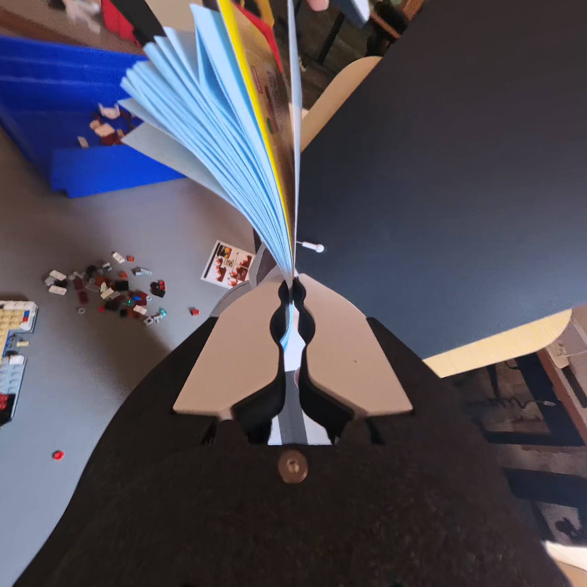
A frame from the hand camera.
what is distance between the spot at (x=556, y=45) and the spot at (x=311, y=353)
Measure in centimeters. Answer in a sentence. The distance from the spot at (x=556, y=45) to the spot at (x=311, y=353) is 29.7 cm.
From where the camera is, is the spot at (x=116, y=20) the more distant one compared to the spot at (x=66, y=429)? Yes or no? yes
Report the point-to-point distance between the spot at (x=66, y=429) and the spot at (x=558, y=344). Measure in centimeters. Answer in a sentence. Measured point to point, the spot at (x=66, y=429) and the spot at (x=558, y=344) are 168.0 cm apart.
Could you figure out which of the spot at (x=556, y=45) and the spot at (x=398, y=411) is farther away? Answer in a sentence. Of the spot at (x=556, y=45) and the spot at (x=398, y=411), the more distant from the viewpoint is the spot at (x=556, y=45).
